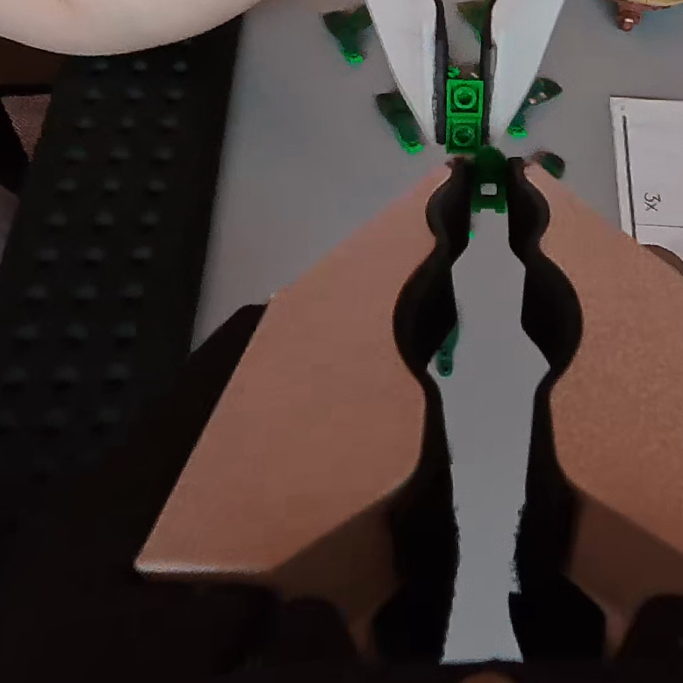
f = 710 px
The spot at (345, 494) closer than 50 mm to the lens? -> no
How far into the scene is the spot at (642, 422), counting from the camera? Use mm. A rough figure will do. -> 75
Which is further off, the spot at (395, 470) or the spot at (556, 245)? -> spot at (556, 245)
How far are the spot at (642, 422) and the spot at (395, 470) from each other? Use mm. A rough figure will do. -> 27
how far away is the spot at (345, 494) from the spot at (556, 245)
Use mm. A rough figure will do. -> 50
